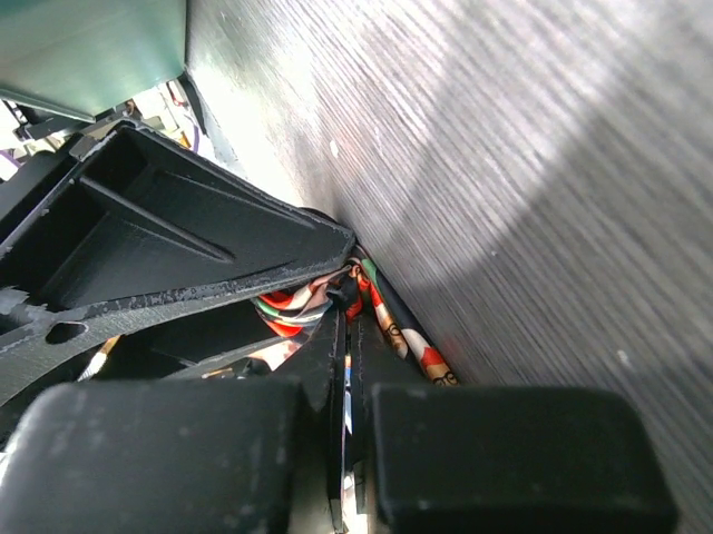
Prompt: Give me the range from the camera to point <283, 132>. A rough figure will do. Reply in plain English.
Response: Along the camera's viewing axis, point <283, 132> is 16 centimeters out.

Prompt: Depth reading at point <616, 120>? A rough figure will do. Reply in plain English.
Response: From where the picture was taken, point <616, 120> is about 4 centimeters away.

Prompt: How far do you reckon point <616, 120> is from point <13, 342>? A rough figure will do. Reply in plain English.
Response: Point <13, 342> lies at a distance from point <616, 120> of about 13 centimeters.

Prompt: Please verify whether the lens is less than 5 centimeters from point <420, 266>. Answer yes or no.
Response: No

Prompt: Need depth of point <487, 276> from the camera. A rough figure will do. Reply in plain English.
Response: The distance from the camera to point <487, 276> is 7 centimeters.

